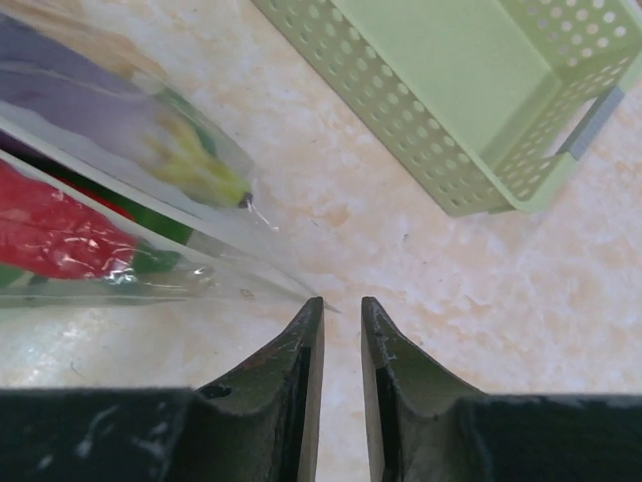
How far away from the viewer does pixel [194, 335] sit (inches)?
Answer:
11.3 inches
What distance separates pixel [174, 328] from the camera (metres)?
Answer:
0.284 metres
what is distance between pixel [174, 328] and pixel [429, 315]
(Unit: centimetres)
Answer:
18.6 centimetres
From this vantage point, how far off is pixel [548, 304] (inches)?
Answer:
14.6 inches
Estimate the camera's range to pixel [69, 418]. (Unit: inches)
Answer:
1.3 inches
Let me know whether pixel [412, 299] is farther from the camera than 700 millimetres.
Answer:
no
